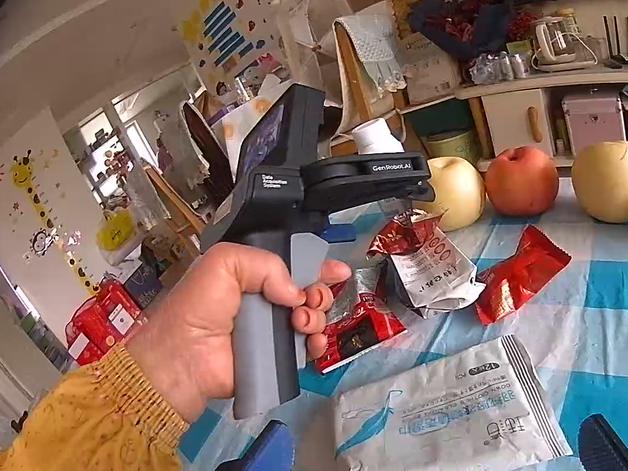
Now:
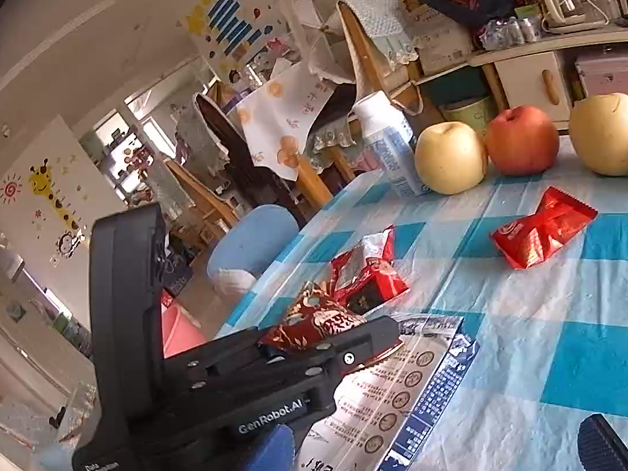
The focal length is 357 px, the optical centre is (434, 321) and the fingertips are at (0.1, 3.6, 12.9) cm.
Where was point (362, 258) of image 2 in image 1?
[355, 293]
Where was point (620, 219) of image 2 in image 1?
[620, 267]
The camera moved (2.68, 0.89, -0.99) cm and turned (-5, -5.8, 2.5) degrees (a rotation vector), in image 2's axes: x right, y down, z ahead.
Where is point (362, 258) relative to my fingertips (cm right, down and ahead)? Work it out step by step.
In image 1: (355, 293)
Lens distortion: small
Corrected for the turn = (355, 293) rotated by (5, 5.8, -2.5) degrees = (390, 265)
Disparity in x = 390 - 362 = 28 px
Pixels from centre = 390 - 434 = -44 px
Depth = (focal length * move right - pixels from centre * move ahead) / disparity = (357 * 2.68 - (-44) * (-0.99)) / 28 = (956.76 - 43.56) / 28 = 913.2 / 28 = 32.6 cm
Right of the camera ≈ -6.8 cm
Down from the camera ≈ -6.0 cm
Offset = (right, down, depth) - fingertips = (-6.8, -6.0, 32.6) - (0.1, 3.6, 12.9) = (-6.9, -9.6, 19.7) cm
If I closed now, would that point be between the fingertips? no
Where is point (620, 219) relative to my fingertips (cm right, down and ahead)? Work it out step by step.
In image 1: (620, 267)
Lens distortion: large, but it has little effect on this depth
Corrected for the turn = (620, 267) rotated by (5, 5.8, -2.5) degrees = (669, 221)
Disparity in x = 669 - 620 = 49 px
Pixels from centre = 669 - 434 = 235 px
Depth = (focal length * move right - pixels from centre * move ahead) / disparity = (357 * 2.68 - 235 * (-0.99)) / 49 = (956.76 - (-232.65)) / 49 = 1189.41 / 49 = 24.3 cm
Right of the camera ≈ 14.5 cm
Down from the camera ≈ -8.0 cm
Offset = (right, down, depth) - fingertips = (14.5, -8.0, 24.3) - (0.1, 3.6, 12.9) = (14.4, -11.6, 11.4) cm
If I closed now, would that point be between the fingertips? no
